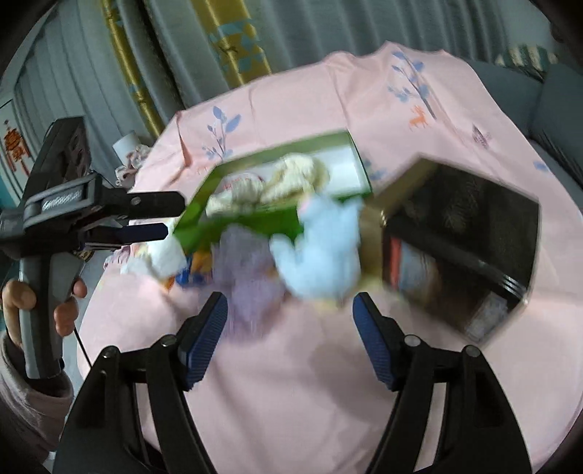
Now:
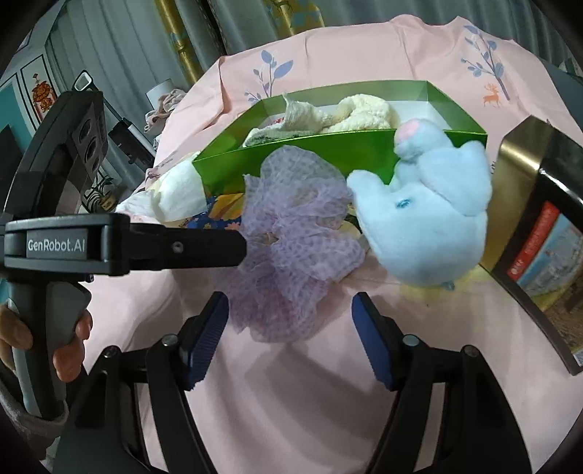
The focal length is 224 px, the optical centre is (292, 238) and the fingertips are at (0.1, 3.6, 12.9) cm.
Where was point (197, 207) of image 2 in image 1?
[180, 265]
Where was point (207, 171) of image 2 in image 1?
[183, 239]
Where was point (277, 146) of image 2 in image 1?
[228, 221]
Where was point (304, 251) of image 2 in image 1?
[253, 288]
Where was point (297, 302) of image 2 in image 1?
[250, 321]
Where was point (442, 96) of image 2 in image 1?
[355, 147]
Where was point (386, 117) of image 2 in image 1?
[311, 175]
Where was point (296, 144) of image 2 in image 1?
[240, 221]
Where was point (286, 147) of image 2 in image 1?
[233, 223]
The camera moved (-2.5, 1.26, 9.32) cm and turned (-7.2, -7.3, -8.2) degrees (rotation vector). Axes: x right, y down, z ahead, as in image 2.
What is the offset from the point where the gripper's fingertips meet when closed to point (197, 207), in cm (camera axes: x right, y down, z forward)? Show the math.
Match in image 1: (180, 265)
Lens distortion: too large to triangulate
Estimated depth ≈ 21.5 cm
Right of the camera ≈ -9.9 cm
Down from the camera ≈ -3.2 cm
From the fingertips = (right, down, depth) - fingertips = (-9.9, -3.2, 21.5) - (0.1, 3.6, 12.9) = (-10.0, -6.8, 8.6) cm
Between the fingers? no
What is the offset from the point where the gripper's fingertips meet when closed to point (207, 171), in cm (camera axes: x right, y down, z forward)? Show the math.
Match in image 1: (183, 239)
Lens distortion: too large to triangulate
Estimated depth ≈ 21.0 cm
Right of the camera ≈ -8.8 cm
Down from the camera ≈ -6.9 cm
From the fingertips = (right, down, depth) - fingertips = (-8.8, -6.9, 21.0) - (0.1, 3.6, 12.9) = (-8.9, -10.5, 8.1) cm
Between the fingers? no
